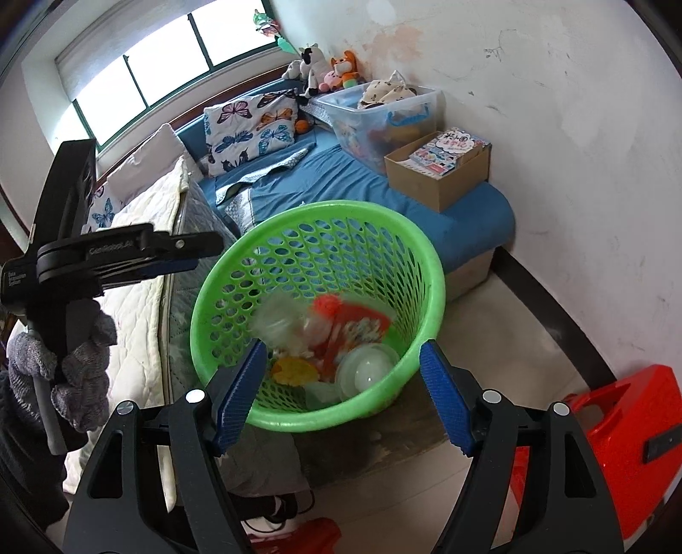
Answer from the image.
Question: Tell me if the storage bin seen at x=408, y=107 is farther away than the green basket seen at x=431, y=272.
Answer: yes

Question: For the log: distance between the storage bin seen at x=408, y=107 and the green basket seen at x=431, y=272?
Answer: My estimate is 67.5 centimeters.

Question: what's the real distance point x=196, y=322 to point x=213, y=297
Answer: It comes to 4.3 centimeters.

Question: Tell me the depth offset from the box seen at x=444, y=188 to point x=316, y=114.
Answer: Estimated 61.9 centimeters.

